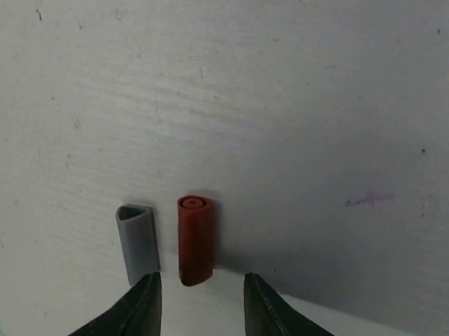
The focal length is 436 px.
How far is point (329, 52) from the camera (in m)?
0.111
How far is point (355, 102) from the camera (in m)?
0.114
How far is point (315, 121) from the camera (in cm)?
12.0
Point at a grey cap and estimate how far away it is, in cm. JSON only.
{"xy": [136, 241], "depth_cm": 15.7}
